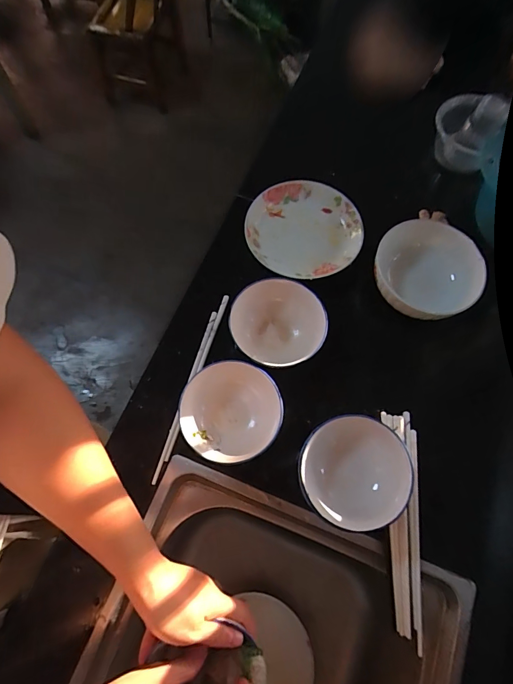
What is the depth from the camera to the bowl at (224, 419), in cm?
48.5
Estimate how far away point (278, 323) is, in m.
0.49
